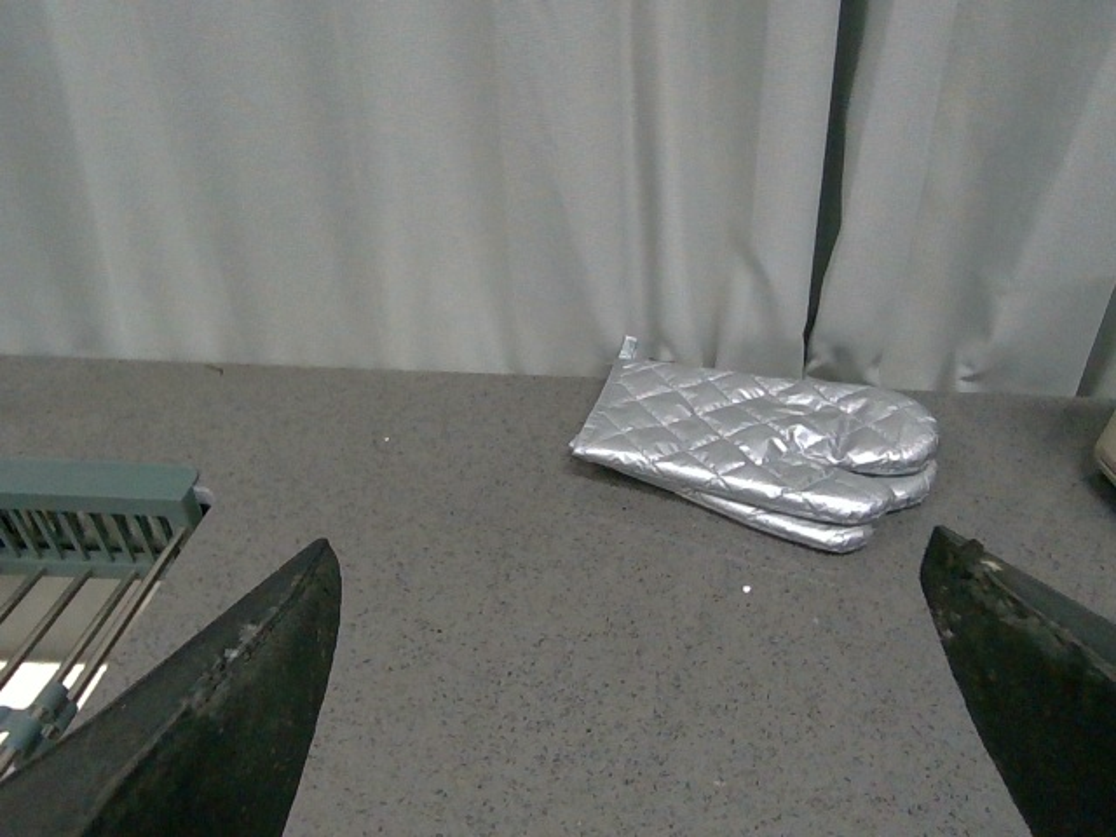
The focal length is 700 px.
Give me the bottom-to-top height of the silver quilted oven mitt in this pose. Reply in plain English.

I'd say 4.8 cm.

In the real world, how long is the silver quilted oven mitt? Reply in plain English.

I'd say 24.9 cm.

